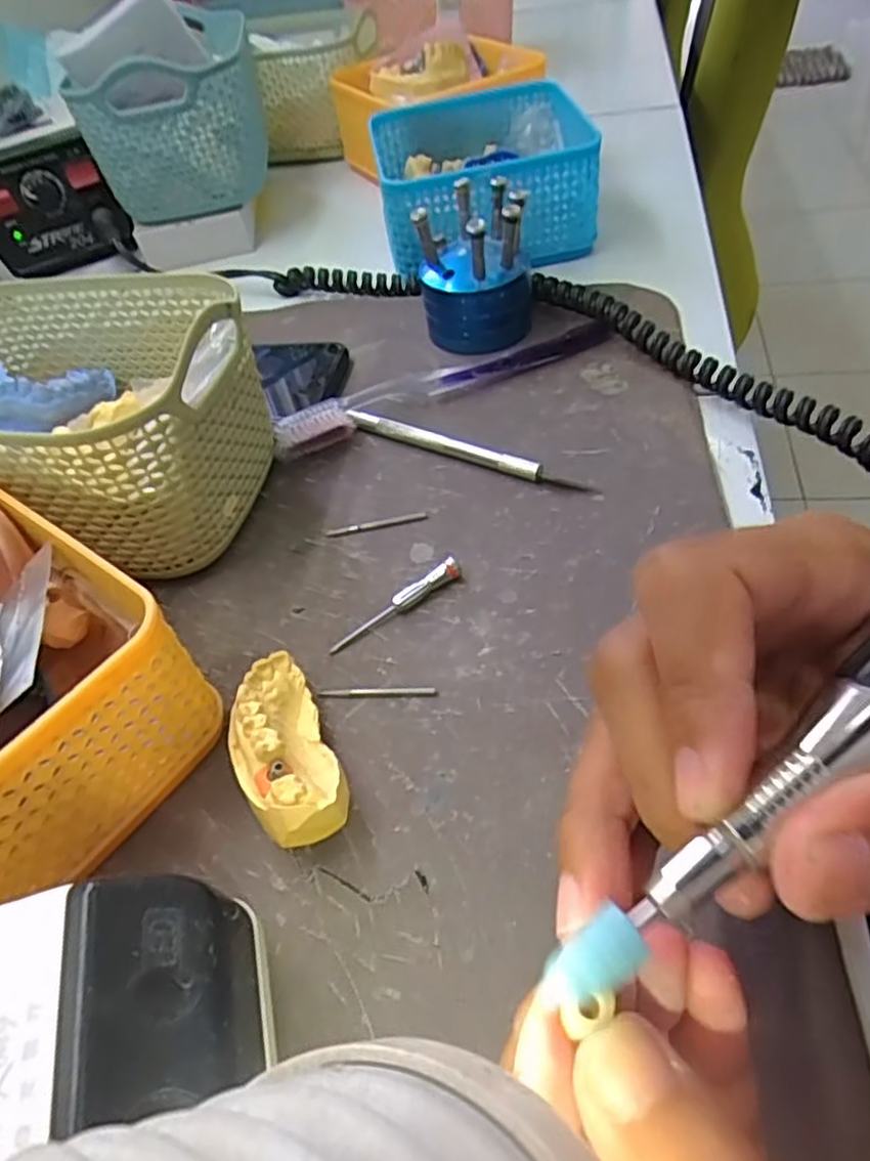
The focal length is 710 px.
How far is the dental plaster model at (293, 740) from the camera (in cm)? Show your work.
Edge pixels: (253, 663), (324, 841)
True span parallel to the image plane ≈ 6.1 cm
Apparent span = √((324 − 253)² + (841 − 663)²) = 192 px
Depth = focal length × true span / apparent span = 710 × 6.1 / 192 = 22.6 cm
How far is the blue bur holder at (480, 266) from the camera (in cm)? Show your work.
Edge pixels: (465, 178), (479, 355)
True span parallel to the image plane ≈ 9.6 cm
Apparent span = √((479 − 465)² + (355 − 178)²) = 178 px
Depth = focal length × true span / apparent span = 710 × 9.6 / 178 = 38.3 cm
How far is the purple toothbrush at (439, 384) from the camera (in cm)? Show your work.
Edge pixels: (274, 444), (599, 325)
True span parallel to the image plane ≈ 17.6 cm
Apparent span = √((599 − 274)² + (444 − 325)²) = 346 px
Depth = focal length × true span / apparent span = 710 × 17.6 / 346 = 36.1 cm
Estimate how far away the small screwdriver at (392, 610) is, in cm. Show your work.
Edge pixels: (329, 655), (459, 565)
True span parallel to the image plane ≈ 6.1 cm
Apparent span = √((459 − 329)² + (655 − 565)²) = 158 px
Depth = focal length × true span / apparent span = 710 × 6.1 / 158 = 27.4 cm
